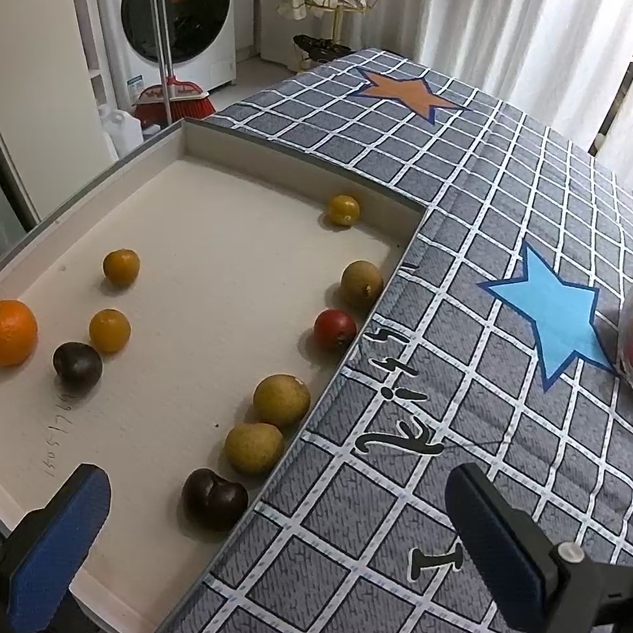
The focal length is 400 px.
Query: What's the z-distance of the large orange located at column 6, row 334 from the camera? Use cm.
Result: 18.4 centimetres
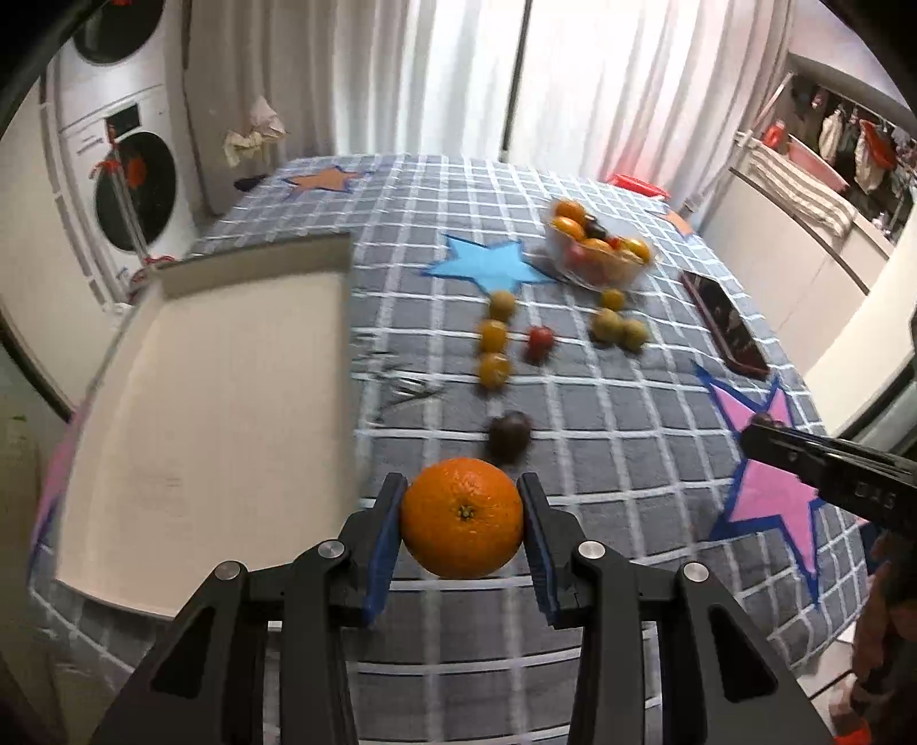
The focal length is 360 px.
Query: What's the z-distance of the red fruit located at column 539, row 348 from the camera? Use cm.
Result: 24.0 centimetres
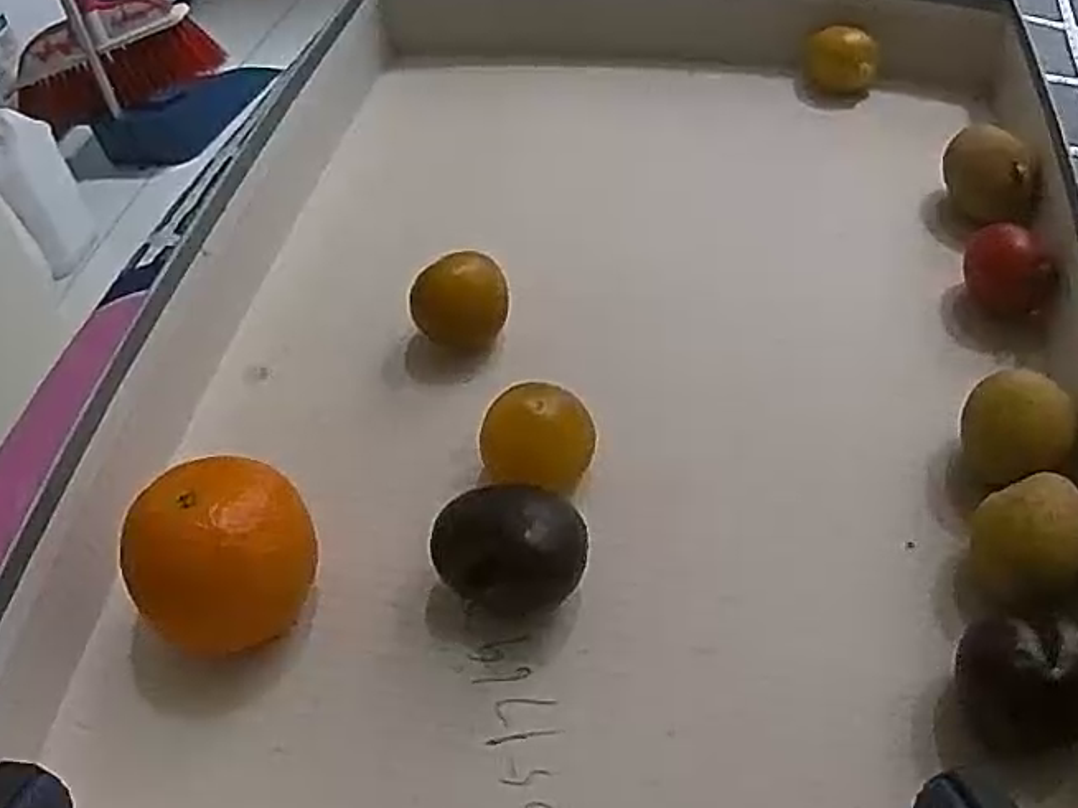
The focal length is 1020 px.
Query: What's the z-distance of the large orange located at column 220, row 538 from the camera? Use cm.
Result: 18.0 centimetres
